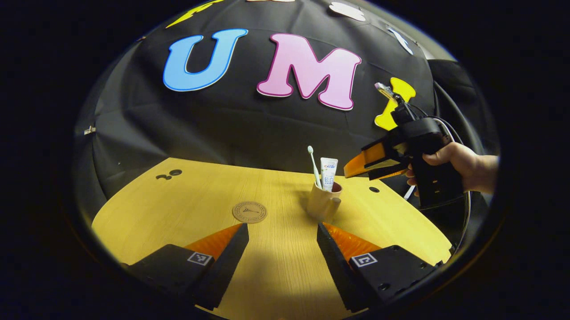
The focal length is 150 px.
Depth-wise, of the small handle at (336, 202) and the white toothpaste tube at (328, 173), the nearer is the small handle.
Depth-wise, of the surface at (204, 218) and the surface at (307, 112), the nearer is the surface at (204, 218).
Depth-wise, of the surface at (337, 106) and the surface at (236, 228), the nearer is the surface at (236, 228).
Depth-wise, of the surface at (195, 113) and the surface at (207, 69), the nearer is the surface at (207, 69).
